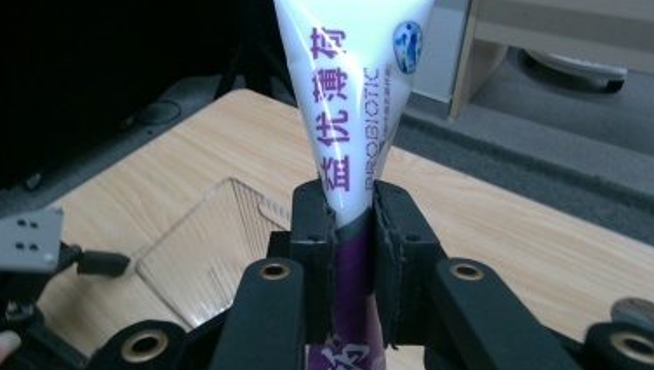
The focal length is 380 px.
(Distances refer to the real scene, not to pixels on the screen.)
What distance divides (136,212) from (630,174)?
1428 millimetres

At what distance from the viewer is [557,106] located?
1.51m

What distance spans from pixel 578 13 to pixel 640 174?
0.56 meters

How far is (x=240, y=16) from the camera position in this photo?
1328mm

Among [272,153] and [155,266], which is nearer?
[155,266]

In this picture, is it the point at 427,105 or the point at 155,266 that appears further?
the point at 427,105

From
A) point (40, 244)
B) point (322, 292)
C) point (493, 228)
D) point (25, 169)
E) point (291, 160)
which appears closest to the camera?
point (322, 292)

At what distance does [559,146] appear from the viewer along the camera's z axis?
133.7 cm

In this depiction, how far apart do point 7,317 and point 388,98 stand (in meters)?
0.29

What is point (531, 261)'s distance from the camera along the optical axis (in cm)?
34.5

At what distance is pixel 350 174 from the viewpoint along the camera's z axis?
0.286 feet

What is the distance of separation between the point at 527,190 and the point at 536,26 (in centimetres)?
49.8

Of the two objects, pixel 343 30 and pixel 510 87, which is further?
pixel 510 87

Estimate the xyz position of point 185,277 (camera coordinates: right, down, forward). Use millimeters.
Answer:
(-104, 68, 273)

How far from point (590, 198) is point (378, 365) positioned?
136.0 cm

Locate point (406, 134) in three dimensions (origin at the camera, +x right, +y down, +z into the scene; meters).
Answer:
(0.305, -0.196, 1.482)

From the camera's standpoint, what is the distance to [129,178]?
45.4 cm

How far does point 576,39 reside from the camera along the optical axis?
1.11 m

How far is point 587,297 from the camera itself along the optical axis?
1.043ft

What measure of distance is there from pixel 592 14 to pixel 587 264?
1022 millimetres

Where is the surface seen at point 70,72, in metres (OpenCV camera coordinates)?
(-0.903, -0.398, 1.292)

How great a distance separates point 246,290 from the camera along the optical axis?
0.210ft

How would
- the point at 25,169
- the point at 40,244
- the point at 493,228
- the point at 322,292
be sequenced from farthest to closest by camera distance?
the point at 25,169
the point at 493,228
the point at 40,244
the point at 322,292
